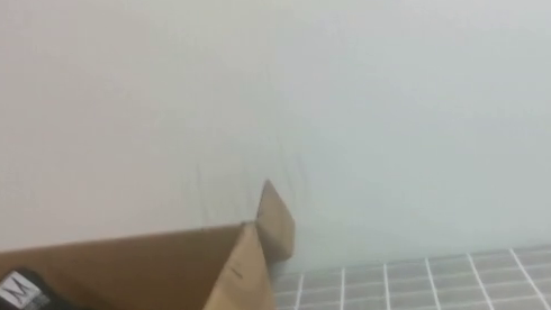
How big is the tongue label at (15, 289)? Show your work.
True size ≈ 2.9 cm
Endpoints: (3, 280), (31, 301)
Size in pixels = √((31 - 3)² + (301 - 280)²) = 35 px
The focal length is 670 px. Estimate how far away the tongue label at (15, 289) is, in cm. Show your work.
Depth = focal length · true size / size in pixels = 670 · 2.9 / 35 = 55.5 cm
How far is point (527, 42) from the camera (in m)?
0.704
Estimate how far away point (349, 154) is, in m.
0.755
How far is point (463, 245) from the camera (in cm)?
79.6
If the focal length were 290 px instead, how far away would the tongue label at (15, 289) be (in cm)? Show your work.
Depth = focal length · true size / size in pixels = 290 · 2.9 / 35 = 24.0 cm
